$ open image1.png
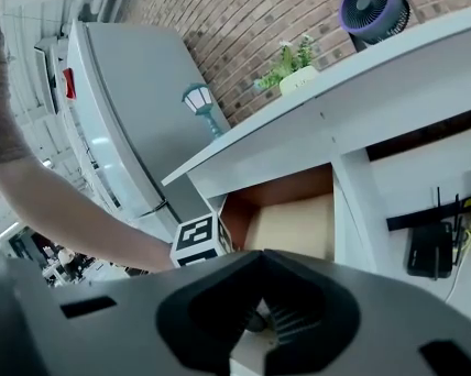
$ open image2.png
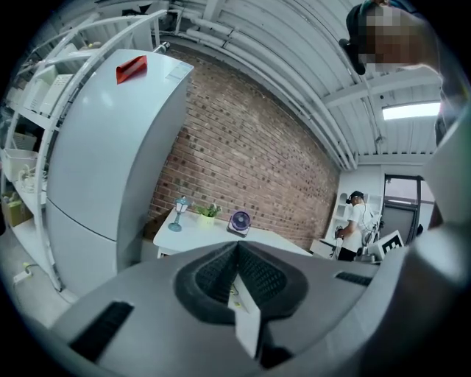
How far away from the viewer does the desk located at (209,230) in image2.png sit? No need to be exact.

73cm

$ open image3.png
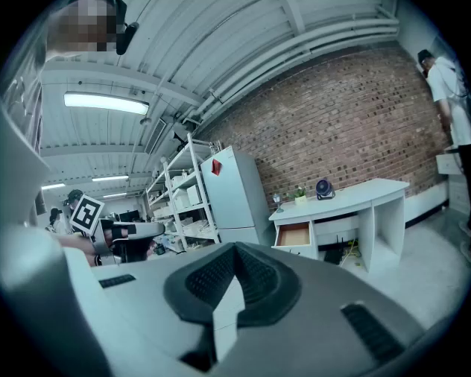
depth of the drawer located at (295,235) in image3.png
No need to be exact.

91cm

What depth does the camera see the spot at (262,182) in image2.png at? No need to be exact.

123cm

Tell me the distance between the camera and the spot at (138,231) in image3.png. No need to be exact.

16cm

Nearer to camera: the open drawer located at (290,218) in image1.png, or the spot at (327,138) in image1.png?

the spot at (327,138) in image1.png

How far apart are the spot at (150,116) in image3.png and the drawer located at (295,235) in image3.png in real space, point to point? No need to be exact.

289cm

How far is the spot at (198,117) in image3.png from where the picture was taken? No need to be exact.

183cm

